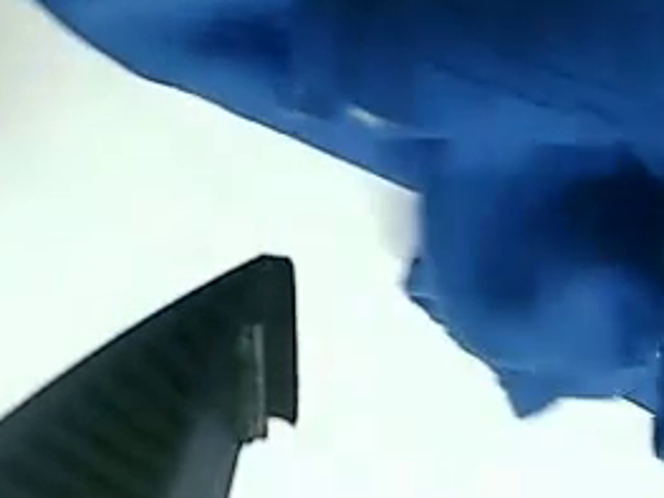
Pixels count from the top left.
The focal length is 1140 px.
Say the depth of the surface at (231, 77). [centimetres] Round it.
about 17cm

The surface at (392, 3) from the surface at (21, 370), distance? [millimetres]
about 136mm

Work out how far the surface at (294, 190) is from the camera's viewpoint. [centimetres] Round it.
about 20cm

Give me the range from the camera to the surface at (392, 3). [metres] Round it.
about 0.13m

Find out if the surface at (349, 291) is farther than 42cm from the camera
no

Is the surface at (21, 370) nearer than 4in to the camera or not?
no

